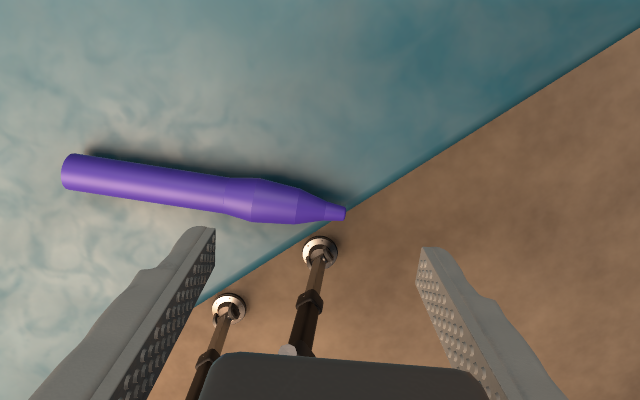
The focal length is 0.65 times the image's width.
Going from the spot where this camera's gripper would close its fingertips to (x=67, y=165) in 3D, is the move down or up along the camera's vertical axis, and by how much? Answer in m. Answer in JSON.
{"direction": "up", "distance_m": 0.046}

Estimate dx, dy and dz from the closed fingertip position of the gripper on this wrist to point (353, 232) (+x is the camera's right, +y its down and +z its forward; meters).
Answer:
(0.092, 0.066, 0.968)

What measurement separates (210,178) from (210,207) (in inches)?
0.79

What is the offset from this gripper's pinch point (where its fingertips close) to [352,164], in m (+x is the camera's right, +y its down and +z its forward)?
(0.025, -0.048, 0.140)

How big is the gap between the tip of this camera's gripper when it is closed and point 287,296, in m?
1.063

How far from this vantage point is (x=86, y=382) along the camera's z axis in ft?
0.268

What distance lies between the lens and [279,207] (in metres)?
0.286

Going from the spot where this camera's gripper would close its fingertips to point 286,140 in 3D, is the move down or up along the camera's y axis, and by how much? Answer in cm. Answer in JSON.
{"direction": "up", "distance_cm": 6.5}

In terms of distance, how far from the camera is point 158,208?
317 millimetres

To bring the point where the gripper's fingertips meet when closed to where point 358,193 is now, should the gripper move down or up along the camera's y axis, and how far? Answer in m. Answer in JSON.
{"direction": "up", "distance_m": 0.027}

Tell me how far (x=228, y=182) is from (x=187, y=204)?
32mm

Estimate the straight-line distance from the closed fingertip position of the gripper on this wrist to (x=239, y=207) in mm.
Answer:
131

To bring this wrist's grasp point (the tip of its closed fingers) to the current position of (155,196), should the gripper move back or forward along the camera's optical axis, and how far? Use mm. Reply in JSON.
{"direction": "forward", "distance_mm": 119}

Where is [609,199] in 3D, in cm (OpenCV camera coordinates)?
(76.6, -0.1, 111.0)

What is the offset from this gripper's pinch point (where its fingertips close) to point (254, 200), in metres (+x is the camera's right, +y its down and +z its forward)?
(-0.043, -0.022, 0.116)

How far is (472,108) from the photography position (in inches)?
11.63

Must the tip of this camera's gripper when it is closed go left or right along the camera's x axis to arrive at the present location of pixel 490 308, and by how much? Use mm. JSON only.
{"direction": "right", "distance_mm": 51}

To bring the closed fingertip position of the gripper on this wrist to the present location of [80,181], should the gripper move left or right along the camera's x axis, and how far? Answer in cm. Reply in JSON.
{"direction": "left", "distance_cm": 16.1}

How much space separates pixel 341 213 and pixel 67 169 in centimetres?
18.8

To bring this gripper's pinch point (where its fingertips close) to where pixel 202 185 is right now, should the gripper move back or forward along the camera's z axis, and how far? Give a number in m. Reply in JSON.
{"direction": "forward", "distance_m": 0.119}
